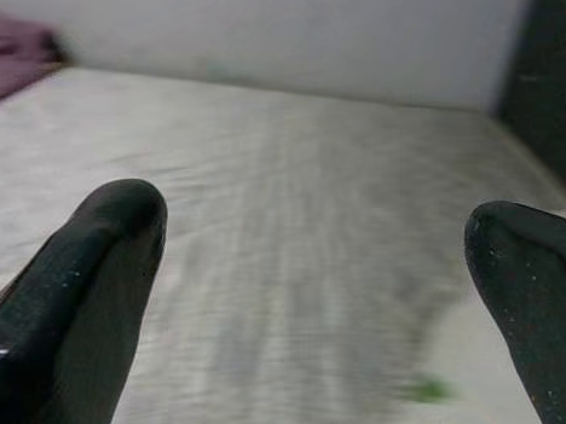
range to the point at x=406, y=271: 71.0 cm
estimated depth of the point at x=139, y=273: 9.0 cm
range to the point at x=87, y=219: 8.1 cm
depth to the point at x=208, y=382: 51.5 cm
the point at x=371, y=205 depth value: 85.4 cm
the point at x=555, y=407 vs the point at x=425, y=284 nearer camera: the point at x=555, y=407
Distance (the point at x=208, y=382, the point at x=87, y=219): 46.8 cm
line length the point at x=555, y=407 to the point at x=425, y=284: 63.1 cm
